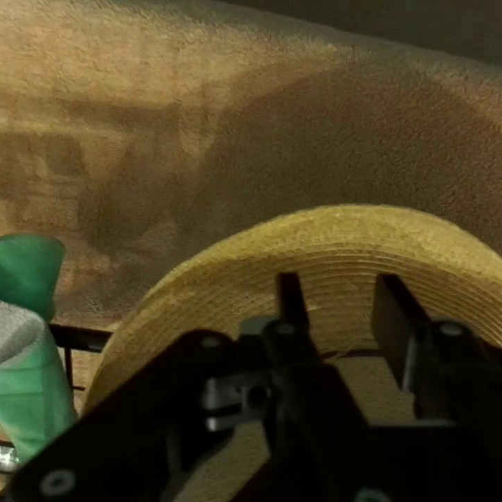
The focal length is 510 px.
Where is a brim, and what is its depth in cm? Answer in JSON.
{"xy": [358, 226], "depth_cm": 26.0}
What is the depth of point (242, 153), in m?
0.415
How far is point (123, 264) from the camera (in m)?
0.470
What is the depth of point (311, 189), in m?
0.418
